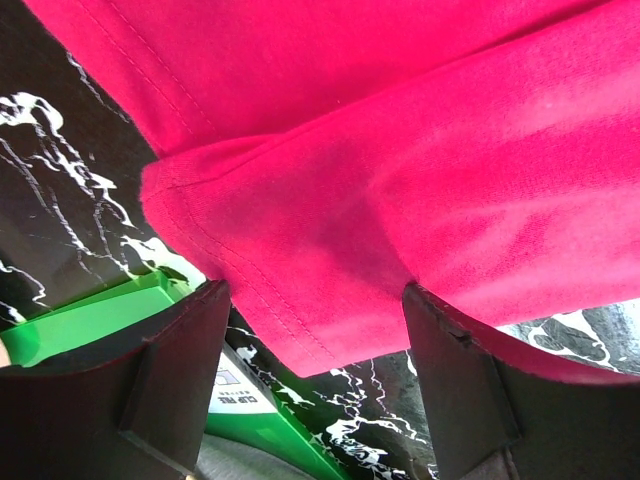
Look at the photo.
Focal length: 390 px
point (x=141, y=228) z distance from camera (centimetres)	16.6
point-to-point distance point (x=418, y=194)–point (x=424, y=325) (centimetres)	4.2
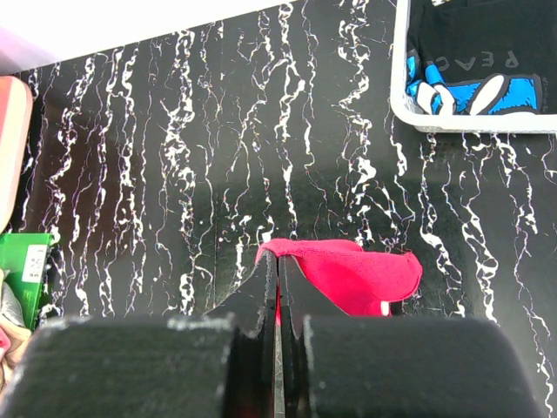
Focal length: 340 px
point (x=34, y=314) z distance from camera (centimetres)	62.2
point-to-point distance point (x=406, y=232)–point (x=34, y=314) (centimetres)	67.0
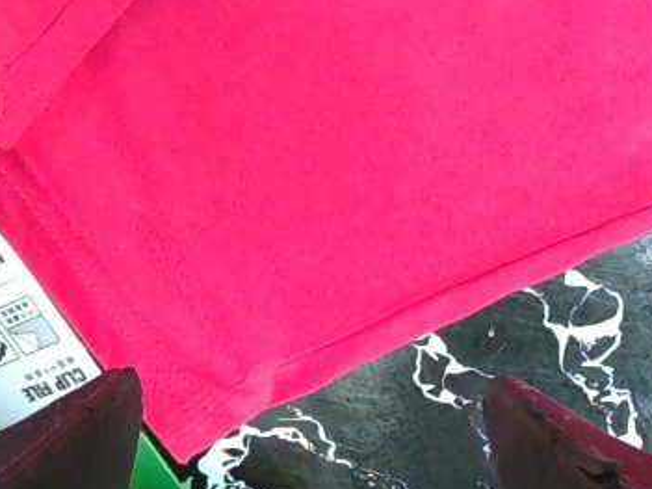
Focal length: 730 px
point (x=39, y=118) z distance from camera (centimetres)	22.3
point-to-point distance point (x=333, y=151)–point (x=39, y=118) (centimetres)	9.0
